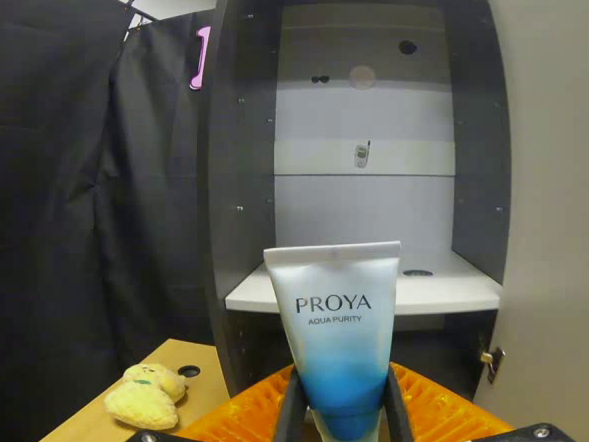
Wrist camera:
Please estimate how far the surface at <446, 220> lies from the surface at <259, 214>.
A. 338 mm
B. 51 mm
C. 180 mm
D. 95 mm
A.
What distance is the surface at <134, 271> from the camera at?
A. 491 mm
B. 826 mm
B.
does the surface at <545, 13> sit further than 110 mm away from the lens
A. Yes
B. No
A.
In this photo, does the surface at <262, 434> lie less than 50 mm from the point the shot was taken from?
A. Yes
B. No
B.
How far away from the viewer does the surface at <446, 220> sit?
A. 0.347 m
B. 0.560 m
B.
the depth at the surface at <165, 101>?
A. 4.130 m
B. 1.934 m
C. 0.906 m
C.
